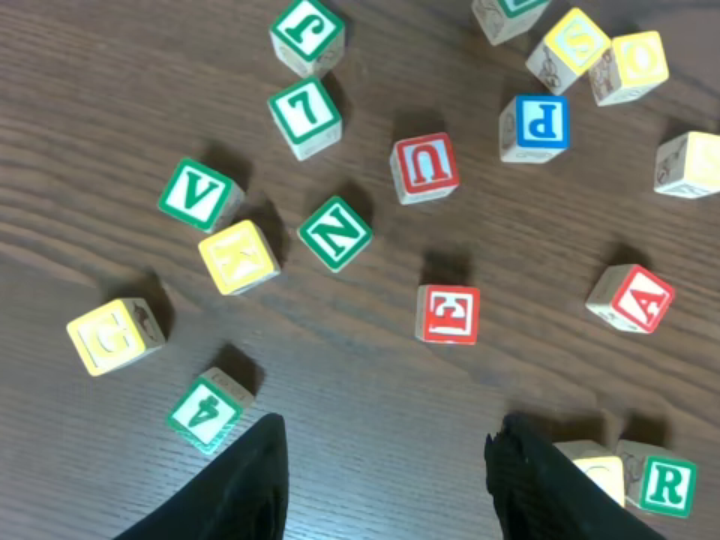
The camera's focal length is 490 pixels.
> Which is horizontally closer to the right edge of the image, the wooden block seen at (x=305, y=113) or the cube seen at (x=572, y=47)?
the cube
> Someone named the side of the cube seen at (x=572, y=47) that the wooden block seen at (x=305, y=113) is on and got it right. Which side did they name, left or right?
left
